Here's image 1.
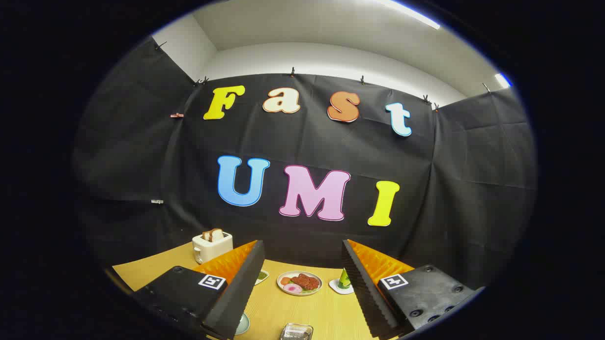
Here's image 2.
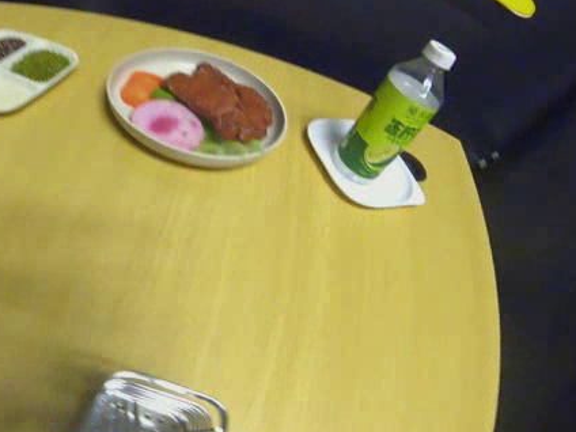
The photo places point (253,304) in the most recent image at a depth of 14.5 in.
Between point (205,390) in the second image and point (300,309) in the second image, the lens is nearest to point (205,390) in the second image.
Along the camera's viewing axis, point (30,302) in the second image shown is 11.4 in out.
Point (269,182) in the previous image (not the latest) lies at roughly 33.7 in from the camera.
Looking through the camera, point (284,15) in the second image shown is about 25.1 in away.
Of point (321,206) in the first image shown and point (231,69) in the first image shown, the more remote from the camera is point (231,69) in the first image shown.
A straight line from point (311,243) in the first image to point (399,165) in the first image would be 28.1 in long.
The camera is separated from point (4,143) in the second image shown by 14.8 in.
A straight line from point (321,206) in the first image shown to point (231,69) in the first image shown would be 55.2 in long.
